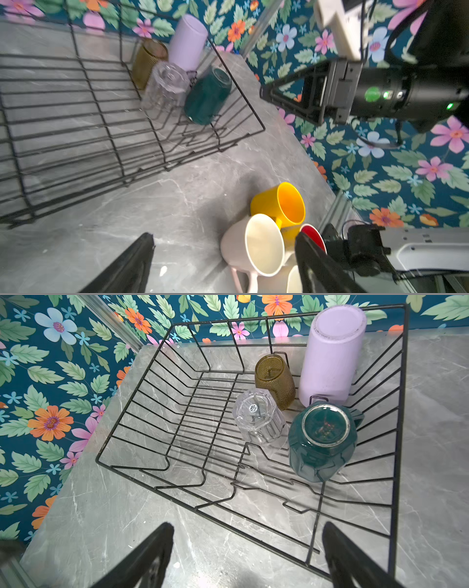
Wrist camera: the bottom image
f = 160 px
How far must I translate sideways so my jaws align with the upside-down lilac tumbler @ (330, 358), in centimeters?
For the upside-down lilac tumbler @ (330, 358): 10.7 centimeters to the right.
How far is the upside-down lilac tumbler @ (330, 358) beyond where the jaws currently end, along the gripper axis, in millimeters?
Close to 160 millimeters.
